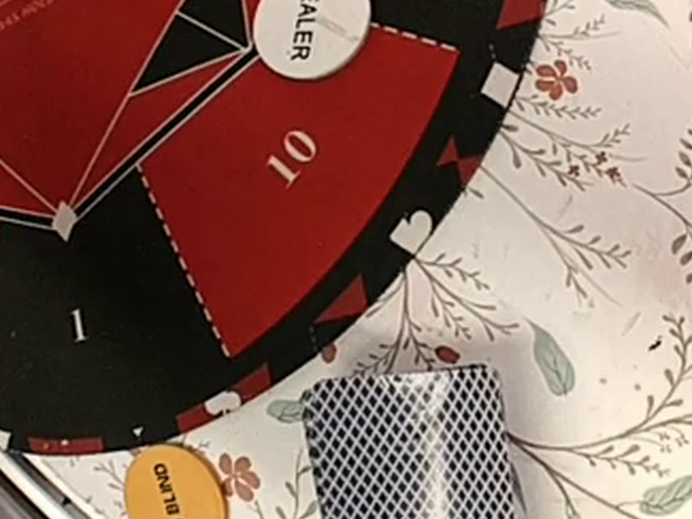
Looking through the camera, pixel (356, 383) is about 0.222 meters away.
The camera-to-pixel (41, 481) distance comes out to 0.303 meters.
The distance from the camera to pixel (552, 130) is 0.231 meters.
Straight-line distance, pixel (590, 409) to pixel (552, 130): 0.093 meters.
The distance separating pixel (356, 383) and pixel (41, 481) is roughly 0.176 meters.
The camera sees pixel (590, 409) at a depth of 0.222 meters.
